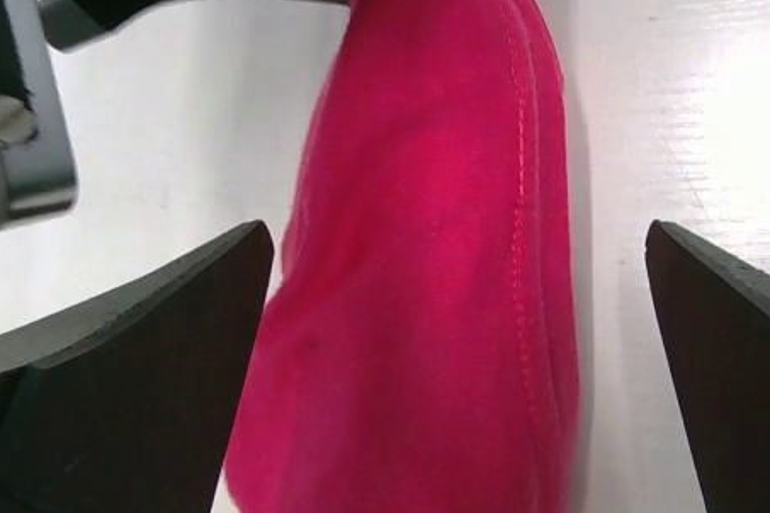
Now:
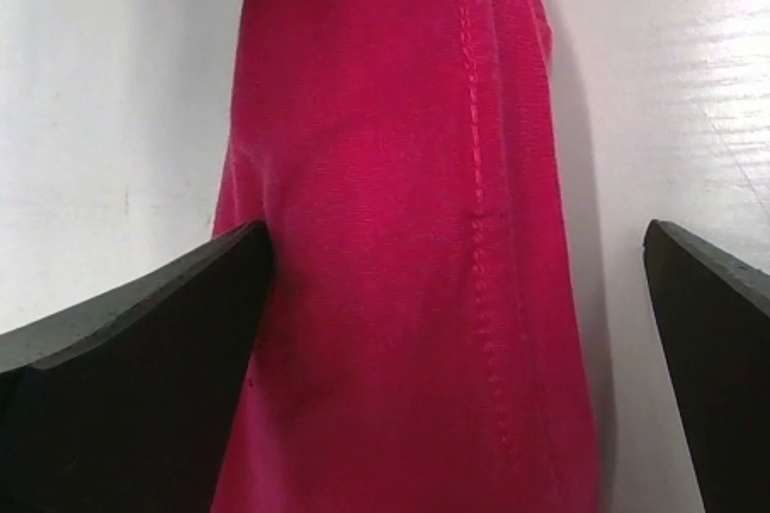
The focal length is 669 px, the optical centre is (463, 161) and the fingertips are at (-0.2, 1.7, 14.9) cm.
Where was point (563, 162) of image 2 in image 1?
[570, 177]
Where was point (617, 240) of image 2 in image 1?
[604, 245]
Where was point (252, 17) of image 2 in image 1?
[343, 45]
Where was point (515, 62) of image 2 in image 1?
[545, 95]
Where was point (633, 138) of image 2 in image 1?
[614, 165]
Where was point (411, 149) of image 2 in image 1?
[470, 150]
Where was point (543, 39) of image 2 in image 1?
[560, 81]
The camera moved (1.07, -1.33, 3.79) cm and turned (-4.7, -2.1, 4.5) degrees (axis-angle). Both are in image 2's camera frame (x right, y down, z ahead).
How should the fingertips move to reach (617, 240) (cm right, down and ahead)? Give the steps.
In image 1: (604, 245)
Lens distortion: small
Corrected for the turn = (604, 245) rotated by (4.7, 2.1, -4.5) degrees = (633, 178)
Shift in y = 178 - 240 = -62 px
Pixels from centre = 178 - 161 = 17 px
Depth = (focal length * move down - pixels from centre * move ahead) / shift = (669 * (-1.33) - 17 * 3.79) / (-62) = (-889.77 - 64.43) / (-62) = -954.2 / (-62) = 15.4 cm
Right of the camera = (x - centre x) * depth / focal length = (617 - 463) * 15.4 / 669 = 3.5 cm
Down from the camera = (y - centre y) * depth / focal length = (240 - 161) * 15.4 / 669 = 1.8 cm
From the fingertips = (right, down, depth) - fingertips = (3.5, 1.8, 15.4) - (-0.2, 1.7, 14.9) = (3.7, 0.1, 0.5) cm
Would closing now pinch that exact spot? maybe
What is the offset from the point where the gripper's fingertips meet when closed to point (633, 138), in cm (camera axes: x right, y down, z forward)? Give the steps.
In image 1: (614, 165)
Lens distortion: small
Corrected for the turn = (614, 165) rotated by (4.7, 2.1, -4.5) degrees = (638, 97)
Shift in y = 97 - 138 = -41 px
Pixels from centre = 97 - 161 = -64 px
Depth = (focal length * move down - pixels from centre * move ahead) / shift = (669 * (-1.33) - (-64) * 3.79) / (-41) = (-889.77 - (-242.56)) / (-41) = -647.21 / (-41) = 15.8 cm
Right of the camera = (x - centre x) * depth / focal length = (633 - 463) * 15.8 / 669 = 4.0 cm
Down from the camera = (y - centre y) * depth / focal length = (138 - 161) * 15.8 / 669 = -0.5 cm
From the fingertips = (right, down, depth) - fingertips = (4.0, -0.5, 15.8) - (-0.2, 1.7, 14.9) = (4.2, -2.2, 0.9) cm
Would closing now pinch that exact spot? no
